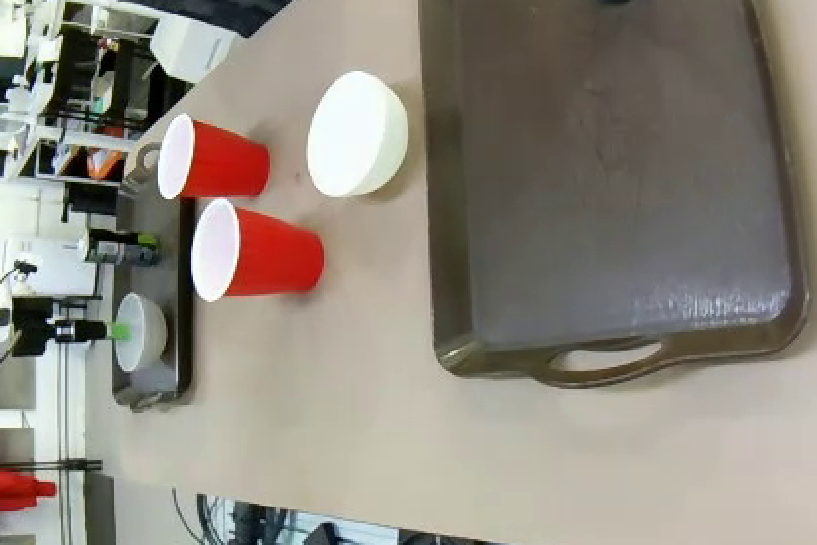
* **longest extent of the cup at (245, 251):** 133 millimetres
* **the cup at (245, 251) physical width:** 78 millimetres
